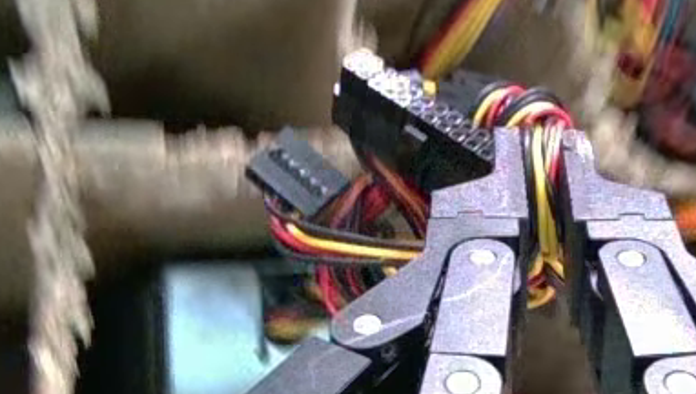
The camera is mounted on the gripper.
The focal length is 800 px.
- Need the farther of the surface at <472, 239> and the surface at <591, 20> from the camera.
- The surface at <591, 20>
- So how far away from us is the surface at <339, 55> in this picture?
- 10.4 inches
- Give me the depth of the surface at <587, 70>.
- 11.5 inches
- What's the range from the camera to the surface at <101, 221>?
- 9.5 inches
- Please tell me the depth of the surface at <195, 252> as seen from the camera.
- 11.7 inches
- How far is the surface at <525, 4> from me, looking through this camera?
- 11.8 inches
